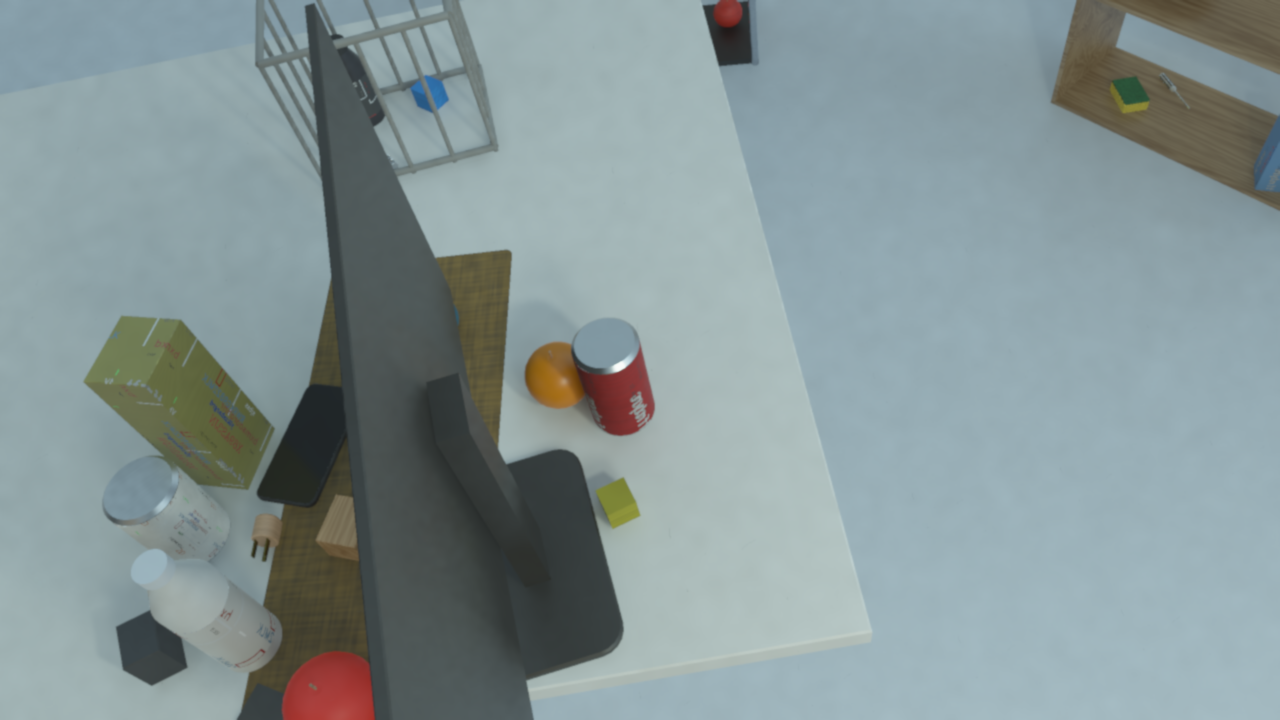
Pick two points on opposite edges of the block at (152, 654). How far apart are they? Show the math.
Actual size ≈ 6.5 cm
Opposite edges: (134, 617), (164, 679)
Size in the image = √((164 − 134)² + (679 − 617)²) = 69 px
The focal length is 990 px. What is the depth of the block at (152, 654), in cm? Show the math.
Depth = focal length × actual size / size in the image = 990 × 6.5 / 69 = 93.3 cm
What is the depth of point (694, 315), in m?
1.086
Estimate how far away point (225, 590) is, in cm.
84.7
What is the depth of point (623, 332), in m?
0.932
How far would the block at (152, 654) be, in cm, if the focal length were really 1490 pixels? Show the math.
Depth = focal length × actual size / size in the image = 1490 × 6.5 / 69 = 140.4 cm
